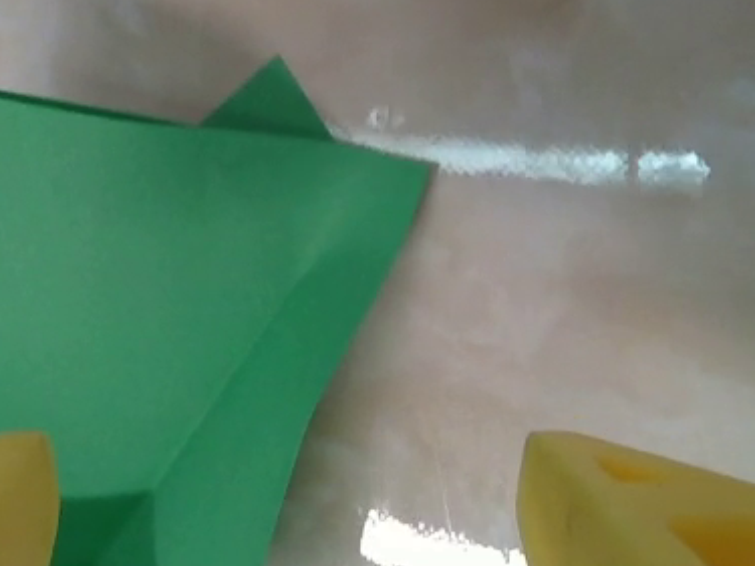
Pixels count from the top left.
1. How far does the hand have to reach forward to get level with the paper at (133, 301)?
around 0.064m
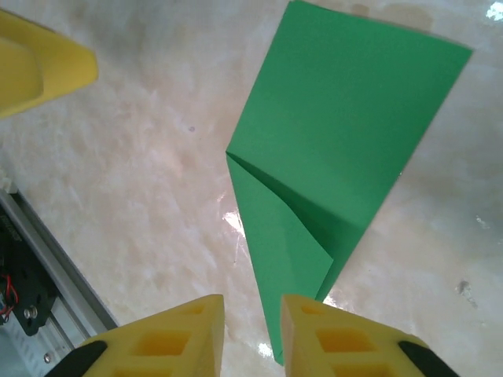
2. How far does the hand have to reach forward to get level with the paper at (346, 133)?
around 0.090m
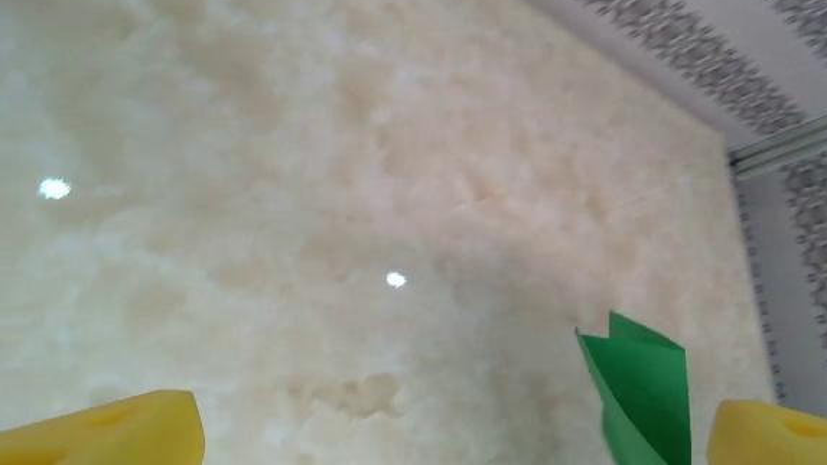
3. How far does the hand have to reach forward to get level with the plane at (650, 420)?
around 0.163m
